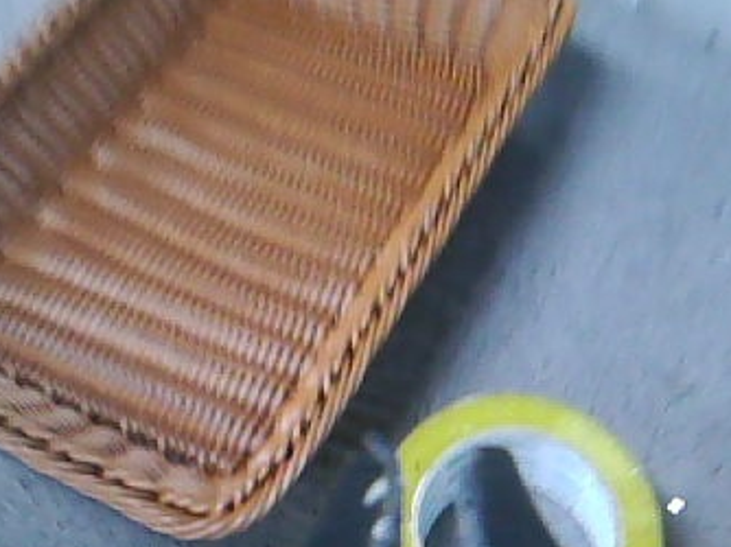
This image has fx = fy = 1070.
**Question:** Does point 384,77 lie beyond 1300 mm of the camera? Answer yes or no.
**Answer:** no

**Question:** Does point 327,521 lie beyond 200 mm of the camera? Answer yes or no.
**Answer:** no

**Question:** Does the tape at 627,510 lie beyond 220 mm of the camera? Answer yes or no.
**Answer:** yes

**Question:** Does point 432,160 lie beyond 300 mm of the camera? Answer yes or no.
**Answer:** yes

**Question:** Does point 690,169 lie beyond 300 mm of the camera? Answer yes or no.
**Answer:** yes

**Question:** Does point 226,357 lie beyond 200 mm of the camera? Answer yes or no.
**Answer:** yes

